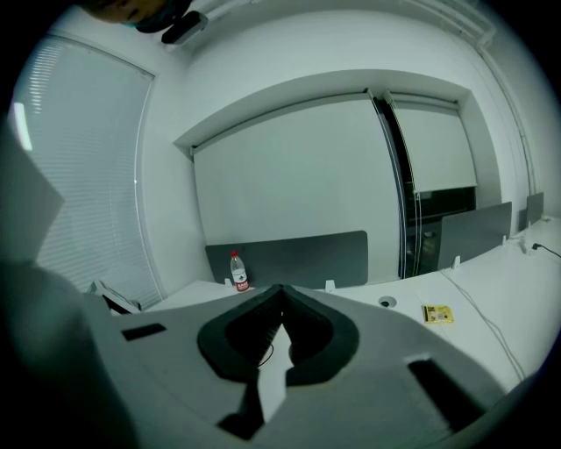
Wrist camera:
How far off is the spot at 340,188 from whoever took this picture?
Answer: 63.4 cm.
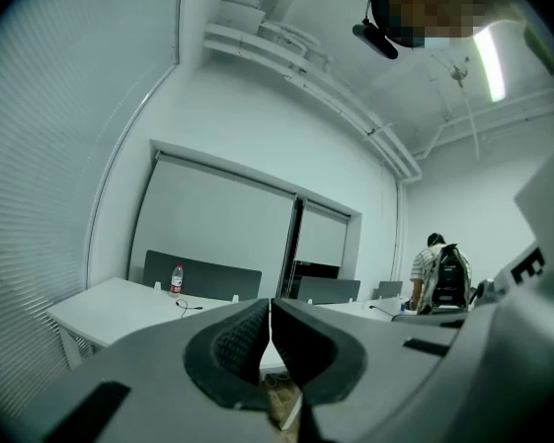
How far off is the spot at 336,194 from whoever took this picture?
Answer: 152.5 cm.
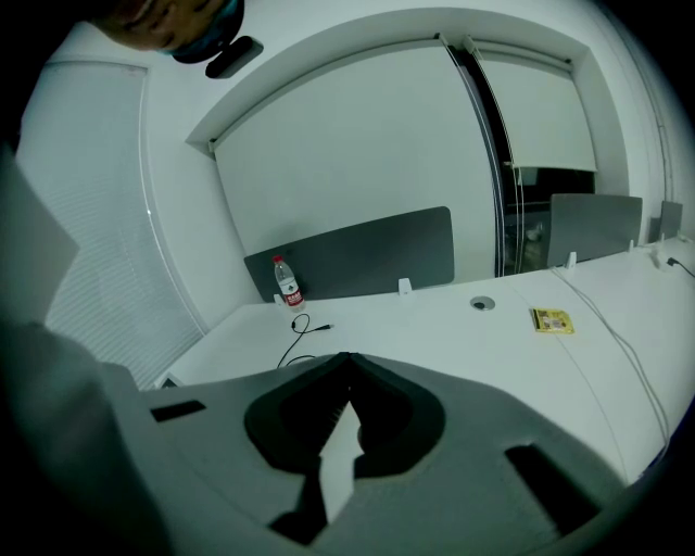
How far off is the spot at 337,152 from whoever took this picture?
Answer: 56.4 cm.
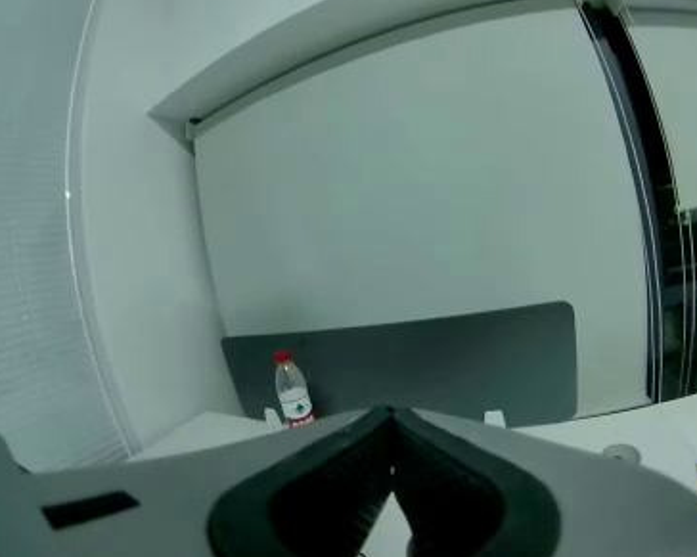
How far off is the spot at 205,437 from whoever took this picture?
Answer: 71.1 cm.
